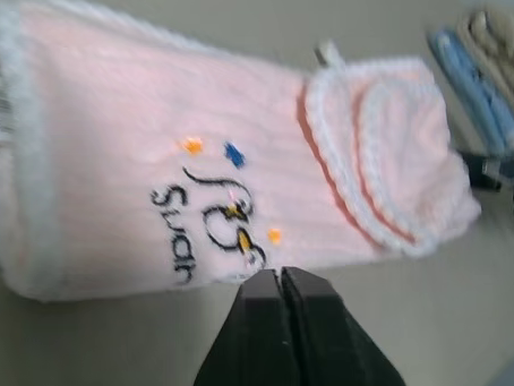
Q: Imagine the robot picked up the blue towel near (487,108) and placed it at the pink towel near (170,161). Would it have moved the object closer to the camera or farther from the camera?
A: Closer.
Q: Measured against the blue towel near (487,108), does the pink towel near (170,161) sit left or right in the frame?
A: Left.
